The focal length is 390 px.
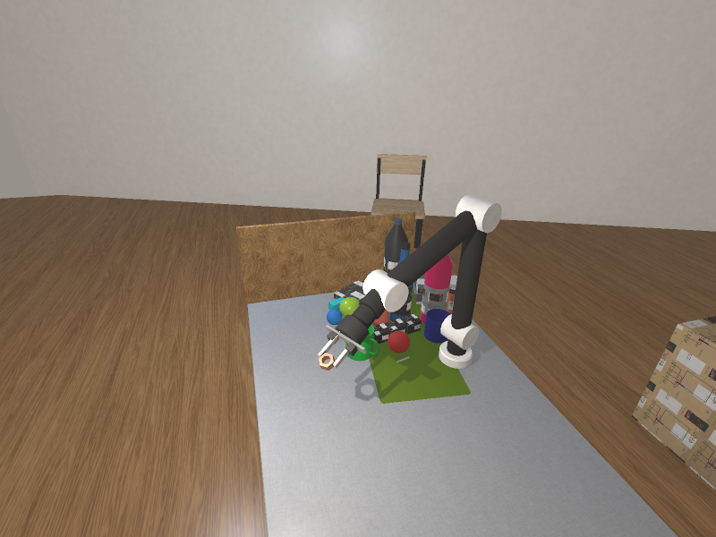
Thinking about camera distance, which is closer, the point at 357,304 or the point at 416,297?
the point at 357,304

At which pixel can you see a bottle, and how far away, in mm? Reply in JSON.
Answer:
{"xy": [437, 286], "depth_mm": 1306}

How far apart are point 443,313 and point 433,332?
8.7 centimetres

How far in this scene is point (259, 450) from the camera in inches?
68.23

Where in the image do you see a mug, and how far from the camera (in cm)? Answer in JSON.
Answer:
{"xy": [433, 327], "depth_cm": 127.6}

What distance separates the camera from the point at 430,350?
1.267 meters

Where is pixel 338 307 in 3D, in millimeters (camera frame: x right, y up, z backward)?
(-72, -146, -1451)

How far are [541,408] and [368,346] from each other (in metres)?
0.511

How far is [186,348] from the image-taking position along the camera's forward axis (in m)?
2.331

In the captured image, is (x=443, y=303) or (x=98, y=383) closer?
(x=443, y=303)

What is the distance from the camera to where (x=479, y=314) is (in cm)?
271.1

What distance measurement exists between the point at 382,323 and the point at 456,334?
0.272 m

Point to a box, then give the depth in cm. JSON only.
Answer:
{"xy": [396, 325], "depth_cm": 131.4}

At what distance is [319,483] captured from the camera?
860 millimetres

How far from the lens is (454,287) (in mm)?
1368

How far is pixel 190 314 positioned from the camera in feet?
8.665

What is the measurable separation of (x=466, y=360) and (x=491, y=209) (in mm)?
479

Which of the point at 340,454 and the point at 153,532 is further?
the point at 153,532

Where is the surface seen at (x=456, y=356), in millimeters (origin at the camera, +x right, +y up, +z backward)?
(300, -270, -1190)

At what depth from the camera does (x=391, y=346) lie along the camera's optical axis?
4.025 ft
